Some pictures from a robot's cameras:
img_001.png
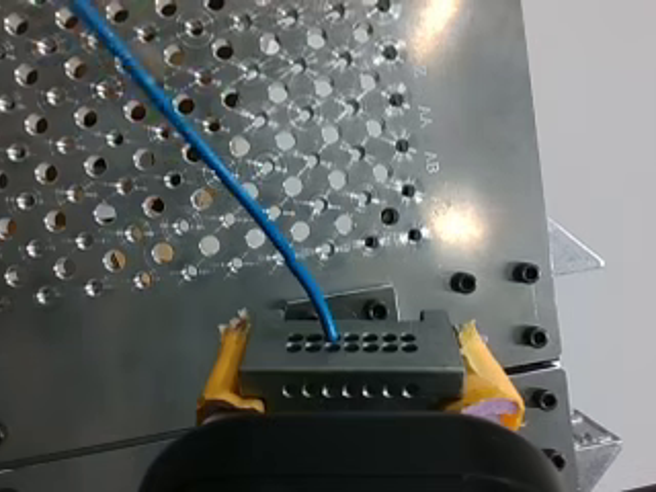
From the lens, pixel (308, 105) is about 0.27 m away.
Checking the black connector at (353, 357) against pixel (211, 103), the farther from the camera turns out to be pixel (211, 103).
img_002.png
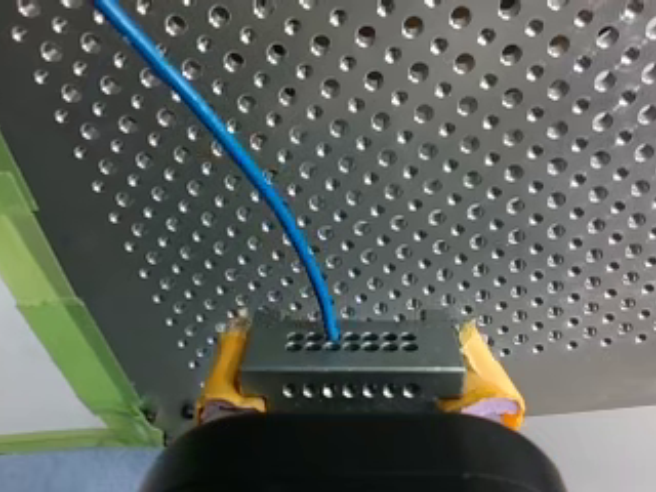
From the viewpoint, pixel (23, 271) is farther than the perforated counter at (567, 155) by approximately 0.07 m.
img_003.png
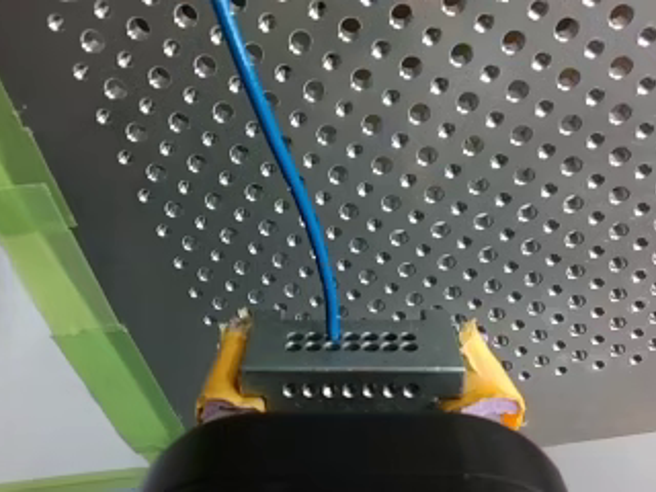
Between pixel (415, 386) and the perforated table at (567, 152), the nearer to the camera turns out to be pixel (415, 386).
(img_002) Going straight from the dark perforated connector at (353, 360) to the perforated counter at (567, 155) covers 0.23 m.
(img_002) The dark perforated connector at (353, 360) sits 0.11 m from the camera.
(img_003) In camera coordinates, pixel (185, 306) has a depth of 0.33 m.
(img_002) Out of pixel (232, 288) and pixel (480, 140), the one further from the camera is pixel (232, 288).
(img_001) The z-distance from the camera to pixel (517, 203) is 0.28 m.
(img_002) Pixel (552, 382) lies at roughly 0.40 m from the camera.
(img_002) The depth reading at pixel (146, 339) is 0.40 m.
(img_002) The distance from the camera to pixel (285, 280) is 0.36 m.
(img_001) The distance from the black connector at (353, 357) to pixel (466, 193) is 0.18 m.
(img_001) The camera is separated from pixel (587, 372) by 0.32 m.
